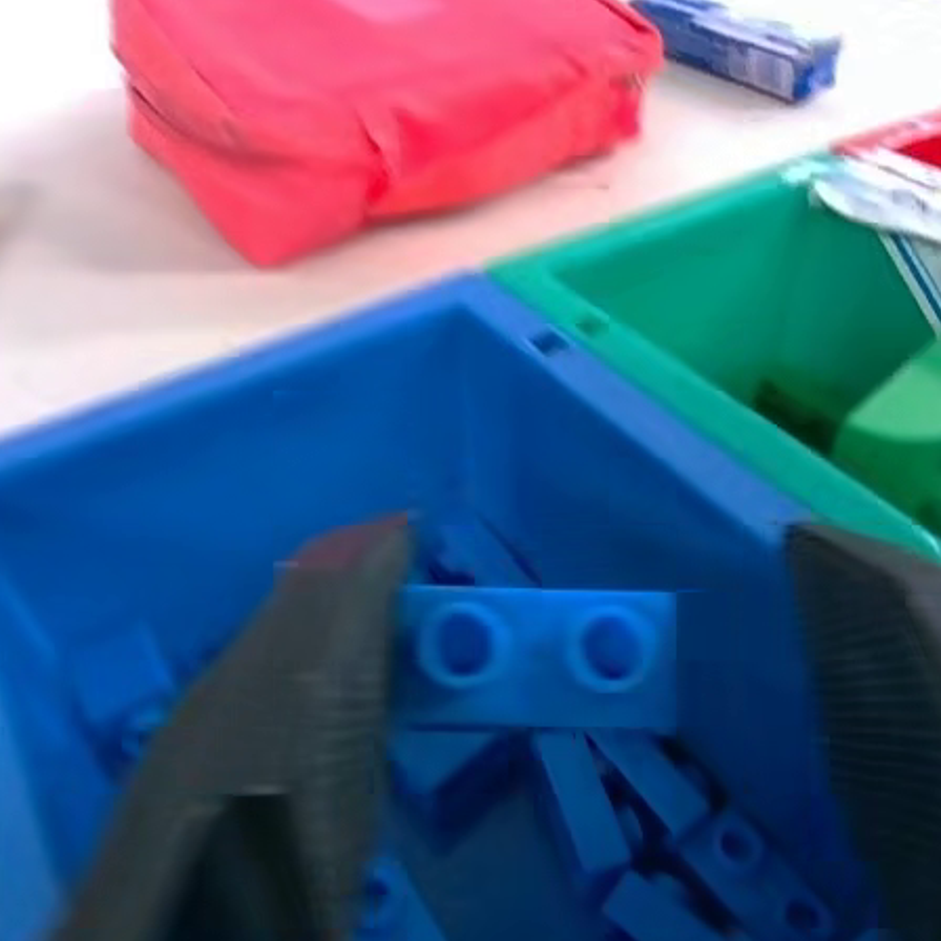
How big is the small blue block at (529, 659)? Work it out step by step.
Actual size ≈ 3.3 cm
Endpoints: (400, 657), (677, 662)
Apparent size = sqrt((677 - 400)^2 + (662 - 657)^2) = 277 px
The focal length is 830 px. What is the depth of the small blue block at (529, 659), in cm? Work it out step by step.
Depth = focal length * actual size / apparent size = 830 * 3.3 / 277 = 9.9 cm
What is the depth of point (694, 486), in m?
0.137
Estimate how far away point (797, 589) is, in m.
0.103
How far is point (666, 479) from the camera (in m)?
0.142
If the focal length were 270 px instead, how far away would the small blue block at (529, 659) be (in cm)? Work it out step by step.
Depth = focal length * actual size / apparent size = 270 * 3.3 / 277 = 3.2 cm
